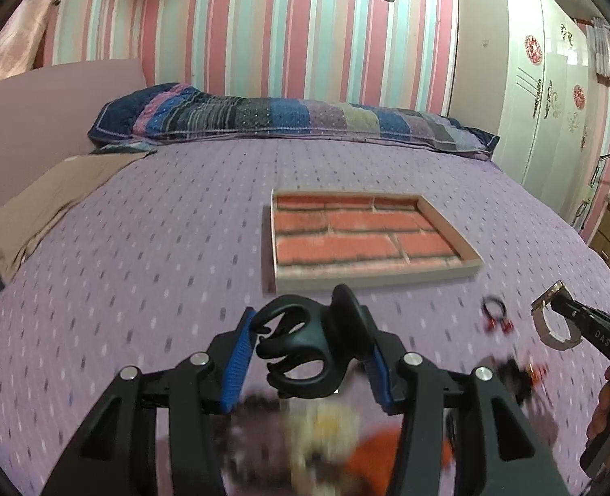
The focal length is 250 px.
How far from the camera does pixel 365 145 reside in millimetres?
998

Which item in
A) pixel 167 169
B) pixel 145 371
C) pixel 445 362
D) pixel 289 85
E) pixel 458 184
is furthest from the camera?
pixel 289 85

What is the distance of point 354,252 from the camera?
15.18 inches

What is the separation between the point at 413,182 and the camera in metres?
0.67

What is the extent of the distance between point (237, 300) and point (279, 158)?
57.0 cm

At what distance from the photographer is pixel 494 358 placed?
22.3 centimetres

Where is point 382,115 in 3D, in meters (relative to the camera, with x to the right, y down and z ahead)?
(0.376, -0.643, 1.051)

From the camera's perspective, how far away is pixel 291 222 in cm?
44.6

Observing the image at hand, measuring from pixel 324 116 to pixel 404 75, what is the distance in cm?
96.3

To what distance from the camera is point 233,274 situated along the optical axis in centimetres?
32.8

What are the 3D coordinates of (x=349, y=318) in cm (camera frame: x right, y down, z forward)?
(1.8, 2.8, 9.5)

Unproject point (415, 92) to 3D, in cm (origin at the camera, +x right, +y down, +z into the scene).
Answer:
(80.9, -113.5, 144.3)

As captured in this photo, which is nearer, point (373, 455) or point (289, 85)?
point (373, 455)

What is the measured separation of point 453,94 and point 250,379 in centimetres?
211.0

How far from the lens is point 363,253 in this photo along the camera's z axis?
0.39 meters

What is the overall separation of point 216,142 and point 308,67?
0.94m

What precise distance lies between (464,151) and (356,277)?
129.8 centimetres

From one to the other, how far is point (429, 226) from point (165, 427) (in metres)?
0.54

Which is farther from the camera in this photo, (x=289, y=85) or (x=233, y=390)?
(x=289, y=85)

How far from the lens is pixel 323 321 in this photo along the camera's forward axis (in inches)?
4.09

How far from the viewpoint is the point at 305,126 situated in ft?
3.24

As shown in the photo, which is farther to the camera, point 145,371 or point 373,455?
point 145,371

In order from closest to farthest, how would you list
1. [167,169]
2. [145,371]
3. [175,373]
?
[175,373]
[145,371]
[167,169]
